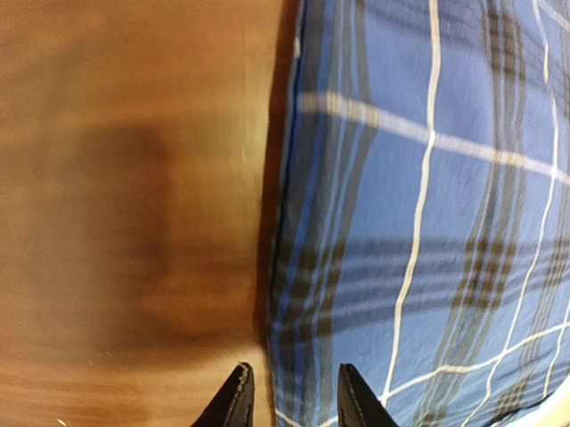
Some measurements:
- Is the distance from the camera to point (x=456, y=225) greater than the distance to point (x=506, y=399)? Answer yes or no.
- no
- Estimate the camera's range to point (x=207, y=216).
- Point (x=207, y=216) appears at a camera distance of 9.8 cm.
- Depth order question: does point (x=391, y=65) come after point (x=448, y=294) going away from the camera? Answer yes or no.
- no
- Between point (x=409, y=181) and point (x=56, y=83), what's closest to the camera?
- Between point (x=409, y=181) and point (x=56, y=83), the one that comes first in depth is point (x=56, y=83).
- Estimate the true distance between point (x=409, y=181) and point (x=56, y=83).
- The straight-line distance between point (x=409, y=181) and point (x=56, y=83) is 13.9 cm.
